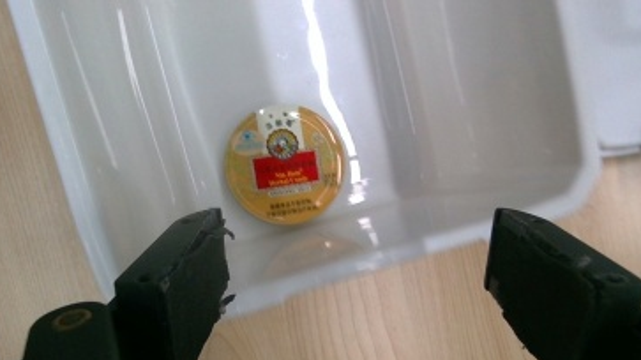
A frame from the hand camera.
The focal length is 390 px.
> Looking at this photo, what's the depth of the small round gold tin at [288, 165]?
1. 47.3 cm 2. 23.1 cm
2.
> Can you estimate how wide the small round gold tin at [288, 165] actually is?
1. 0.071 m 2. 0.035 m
1.
